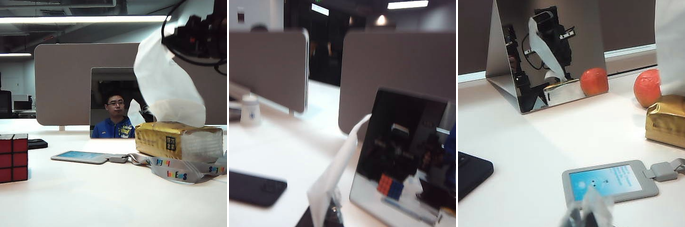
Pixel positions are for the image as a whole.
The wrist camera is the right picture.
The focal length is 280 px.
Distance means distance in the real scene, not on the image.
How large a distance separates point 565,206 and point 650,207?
0.094 meters

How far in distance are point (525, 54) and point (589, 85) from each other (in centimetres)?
14.5

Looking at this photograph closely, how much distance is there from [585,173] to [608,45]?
53.6 centimetres

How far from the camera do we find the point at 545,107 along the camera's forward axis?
0.542 metres

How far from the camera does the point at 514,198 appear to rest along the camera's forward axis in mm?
337

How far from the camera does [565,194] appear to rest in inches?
13.07

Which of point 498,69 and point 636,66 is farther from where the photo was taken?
point 636,66

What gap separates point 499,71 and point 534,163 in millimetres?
325

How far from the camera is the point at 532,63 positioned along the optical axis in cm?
51.9

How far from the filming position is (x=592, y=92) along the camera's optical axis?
23.06 inches

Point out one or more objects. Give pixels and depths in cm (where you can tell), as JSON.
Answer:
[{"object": "tilted mirror panel", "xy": [549, 39]}, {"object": "orange ball", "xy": [647, 87], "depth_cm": 49.3}]

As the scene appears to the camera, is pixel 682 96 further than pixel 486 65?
No

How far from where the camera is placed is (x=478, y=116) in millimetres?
521

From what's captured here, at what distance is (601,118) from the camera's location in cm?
49.7

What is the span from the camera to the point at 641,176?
0.350 metres

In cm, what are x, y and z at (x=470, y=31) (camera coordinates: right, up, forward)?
(-20.8, 17.2, 62.3)

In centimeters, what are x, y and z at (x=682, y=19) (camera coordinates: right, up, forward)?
(13.8, 11.8, 33.8)

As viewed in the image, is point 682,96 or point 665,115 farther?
point 682,96
